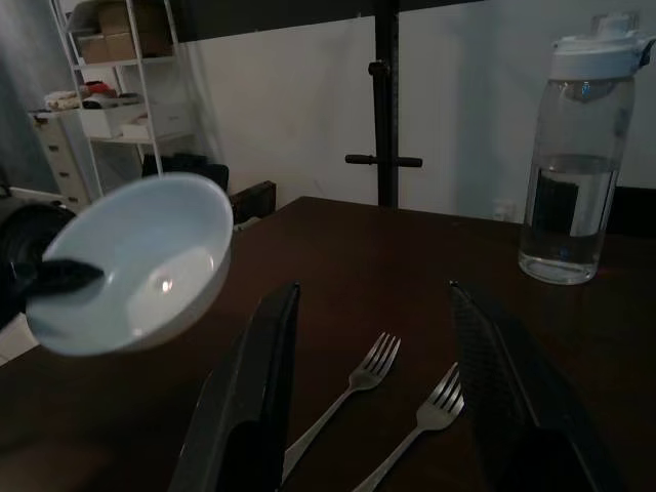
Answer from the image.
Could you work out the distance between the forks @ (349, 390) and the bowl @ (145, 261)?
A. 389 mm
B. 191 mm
B
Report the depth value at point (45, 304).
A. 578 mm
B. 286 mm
B
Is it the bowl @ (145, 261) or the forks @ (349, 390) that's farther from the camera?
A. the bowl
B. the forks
A
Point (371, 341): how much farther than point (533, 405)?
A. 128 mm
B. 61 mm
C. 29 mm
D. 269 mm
D
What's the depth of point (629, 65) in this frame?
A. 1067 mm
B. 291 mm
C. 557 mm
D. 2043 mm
B
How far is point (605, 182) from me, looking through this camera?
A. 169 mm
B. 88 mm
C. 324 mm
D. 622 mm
C
